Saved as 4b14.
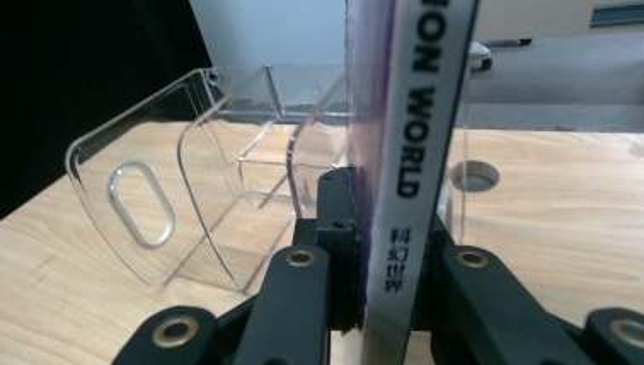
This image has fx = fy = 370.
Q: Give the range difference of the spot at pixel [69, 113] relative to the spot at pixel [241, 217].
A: 101.3 cm
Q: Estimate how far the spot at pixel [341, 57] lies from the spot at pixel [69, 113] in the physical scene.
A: 106.7 cm
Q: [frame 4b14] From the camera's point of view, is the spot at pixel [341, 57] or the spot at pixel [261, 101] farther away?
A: the spot at pixel [341, 57]
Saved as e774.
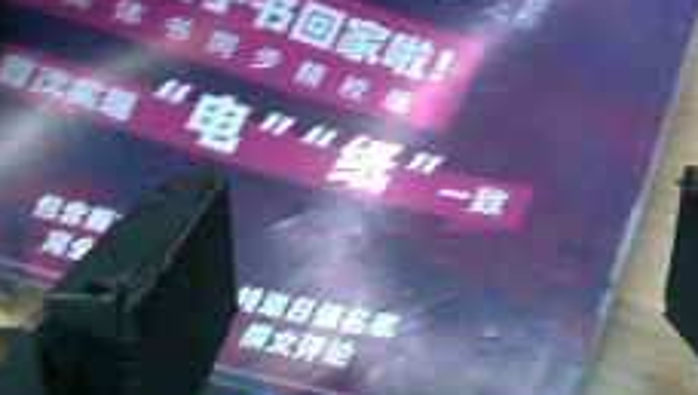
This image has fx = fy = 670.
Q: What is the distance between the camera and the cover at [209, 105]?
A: 15.0 cm
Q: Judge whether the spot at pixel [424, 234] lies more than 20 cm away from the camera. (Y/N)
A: N
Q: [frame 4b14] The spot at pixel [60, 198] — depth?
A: 49.9 cm
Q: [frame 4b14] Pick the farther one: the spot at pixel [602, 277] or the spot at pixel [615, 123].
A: the spot at pixel [615, 123]
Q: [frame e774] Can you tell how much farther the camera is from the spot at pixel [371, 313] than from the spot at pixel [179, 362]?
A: 4.3 cm
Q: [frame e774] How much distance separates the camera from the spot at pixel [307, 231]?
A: 13.4 cm
